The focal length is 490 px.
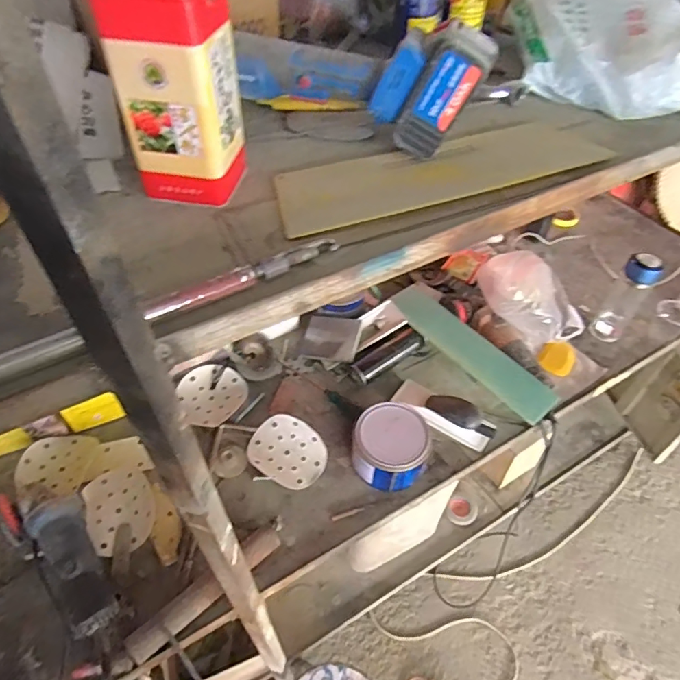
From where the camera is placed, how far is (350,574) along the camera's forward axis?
49.58 inches

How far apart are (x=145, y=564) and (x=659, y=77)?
0.97 m

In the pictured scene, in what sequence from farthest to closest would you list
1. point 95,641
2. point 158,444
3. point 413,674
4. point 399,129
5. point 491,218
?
point 413,674, point 95,641, point 399,129, point 491,218, point 158,444

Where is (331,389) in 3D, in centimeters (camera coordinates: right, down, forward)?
(-1.8, 10.3, 101.3)

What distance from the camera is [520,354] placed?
99.7 centimetres

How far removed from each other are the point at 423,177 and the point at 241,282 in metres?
0.23

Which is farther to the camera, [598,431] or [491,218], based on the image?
[598,431]

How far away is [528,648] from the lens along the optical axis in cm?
128.2

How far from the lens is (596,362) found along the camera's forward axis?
3.487ft

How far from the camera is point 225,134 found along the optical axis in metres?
0.42

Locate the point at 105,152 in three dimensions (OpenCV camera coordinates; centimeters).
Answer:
(-24.0, -19.2, 50.0)

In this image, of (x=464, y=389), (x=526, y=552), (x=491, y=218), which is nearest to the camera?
(x=491, y=218)

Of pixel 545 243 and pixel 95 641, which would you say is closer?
pixel 95 641

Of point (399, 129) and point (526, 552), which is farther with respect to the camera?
point (526, 552)

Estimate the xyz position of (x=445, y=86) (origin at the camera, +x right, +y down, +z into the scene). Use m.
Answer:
(0.098, -0.236, 0.454)

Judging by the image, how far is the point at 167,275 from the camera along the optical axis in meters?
0.39

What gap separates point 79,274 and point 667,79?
65.3 cm

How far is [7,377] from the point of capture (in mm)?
308

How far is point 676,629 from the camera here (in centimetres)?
130.4

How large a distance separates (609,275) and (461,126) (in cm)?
87.8

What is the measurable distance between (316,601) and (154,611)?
1.890 feet

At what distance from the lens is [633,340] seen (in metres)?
1.12

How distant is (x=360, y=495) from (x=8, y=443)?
25.31 inches
